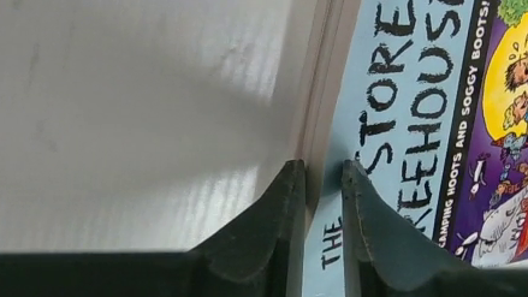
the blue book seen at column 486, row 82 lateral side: right
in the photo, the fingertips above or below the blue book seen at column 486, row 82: below
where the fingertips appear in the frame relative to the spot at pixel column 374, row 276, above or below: above
